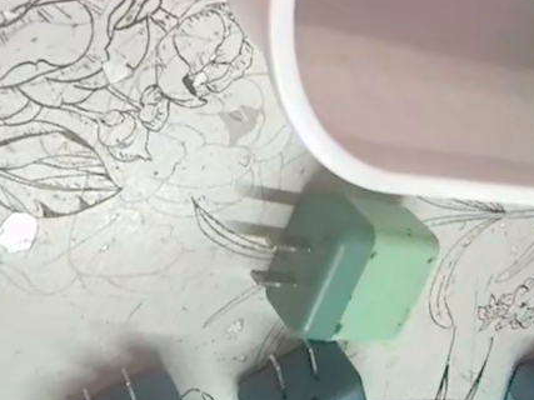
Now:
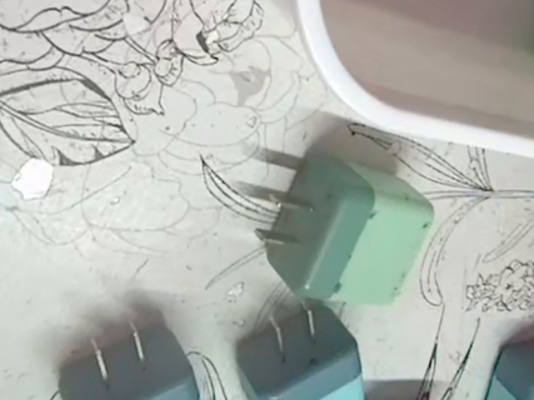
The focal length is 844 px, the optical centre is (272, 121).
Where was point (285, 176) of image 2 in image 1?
[283, 213]
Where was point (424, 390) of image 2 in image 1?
out of view
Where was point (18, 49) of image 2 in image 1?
out of view
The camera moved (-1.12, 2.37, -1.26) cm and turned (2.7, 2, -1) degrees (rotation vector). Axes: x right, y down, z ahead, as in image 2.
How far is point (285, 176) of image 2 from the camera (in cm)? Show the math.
In image 1: (283, 213)
Lens distortion: small, but non-square pixels can throw off triangulation
Estimated depth ≈ 29.1 cm
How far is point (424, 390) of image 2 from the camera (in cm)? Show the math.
In image 1: out of view, so can't triangulate
Estimated depth ≈ 37.4 cm
